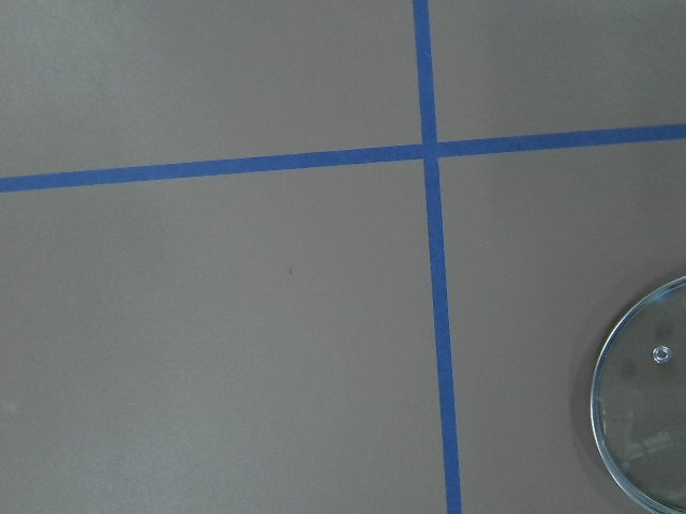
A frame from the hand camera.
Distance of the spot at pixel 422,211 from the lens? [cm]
The camera is 33.6 centimeters from the spot at pixel 422,211.

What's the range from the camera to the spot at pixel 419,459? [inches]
Around 13.5 inches.

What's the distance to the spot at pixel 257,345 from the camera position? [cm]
Roughly 34.5 centimeters.

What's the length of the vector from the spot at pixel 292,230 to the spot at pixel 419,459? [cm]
roughly 18.1 centimeters

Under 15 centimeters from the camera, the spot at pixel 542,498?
no

